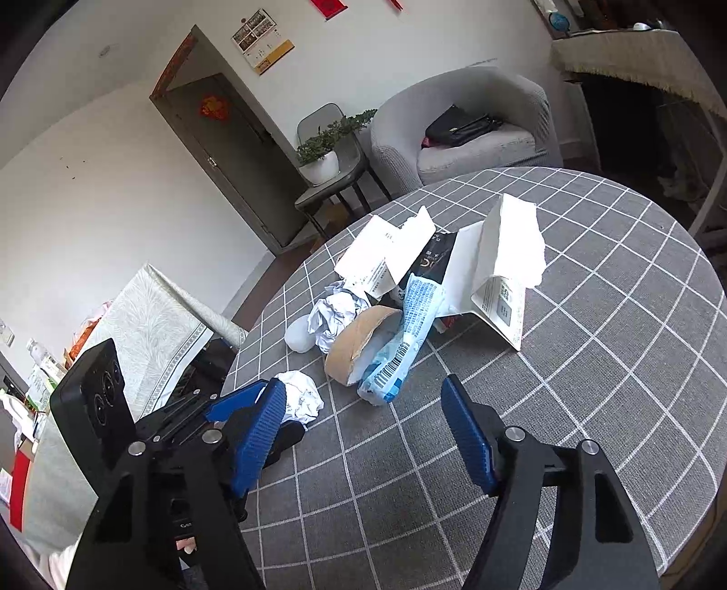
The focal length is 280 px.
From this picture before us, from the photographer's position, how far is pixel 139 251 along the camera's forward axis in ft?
4.879

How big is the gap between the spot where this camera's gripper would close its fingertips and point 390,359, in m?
0.017

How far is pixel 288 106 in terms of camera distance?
140.2cm

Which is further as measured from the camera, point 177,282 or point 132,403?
point 177,282

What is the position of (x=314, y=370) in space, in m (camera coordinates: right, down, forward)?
(-0.041, 0.054, 0.230)

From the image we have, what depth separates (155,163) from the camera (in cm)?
154.3

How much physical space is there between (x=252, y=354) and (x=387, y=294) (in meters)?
0.187

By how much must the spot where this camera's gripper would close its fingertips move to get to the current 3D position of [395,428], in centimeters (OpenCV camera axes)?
(1.8, 3.6, 2.4)

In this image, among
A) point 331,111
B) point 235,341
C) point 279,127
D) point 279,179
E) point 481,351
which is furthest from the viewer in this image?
point 279,179

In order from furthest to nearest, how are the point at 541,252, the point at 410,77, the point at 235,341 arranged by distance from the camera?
the point at 410,77 > the point at 235,341 > the point at 541,252

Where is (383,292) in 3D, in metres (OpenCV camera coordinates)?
(0.016, -0.010, 0.214)

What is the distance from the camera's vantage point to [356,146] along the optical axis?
4.551 ft

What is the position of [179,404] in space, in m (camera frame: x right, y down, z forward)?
(-0.154, 0.082, 0.187)

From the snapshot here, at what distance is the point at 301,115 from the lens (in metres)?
1.435

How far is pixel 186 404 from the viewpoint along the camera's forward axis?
186 mm

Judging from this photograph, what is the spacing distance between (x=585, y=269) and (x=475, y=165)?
2.928ft

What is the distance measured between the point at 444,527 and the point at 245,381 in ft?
0.813

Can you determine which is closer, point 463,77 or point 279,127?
point 463,77

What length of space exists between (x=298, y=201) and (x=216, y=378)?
104.3 centimetres

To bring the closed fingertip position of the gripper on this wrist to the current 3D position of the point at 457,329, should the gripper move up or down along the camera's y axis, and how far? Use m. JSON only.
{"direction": "up", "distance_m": 0.021}

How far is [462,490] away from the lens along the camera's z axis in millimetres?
106

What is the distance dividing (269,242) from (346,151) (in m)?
1.332

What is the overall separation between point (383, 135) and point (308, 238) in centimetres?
153.0

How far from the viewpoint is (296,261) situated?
210.6 centimetres

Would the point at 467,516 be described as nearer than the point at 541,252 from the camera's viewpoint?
Yes

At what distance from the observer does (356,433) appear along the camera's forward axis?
16.5cm

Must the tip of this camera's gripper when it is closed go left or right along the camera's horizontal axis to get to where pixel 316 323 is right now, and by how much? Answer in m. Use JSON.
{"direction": "left", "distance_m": 0.036}
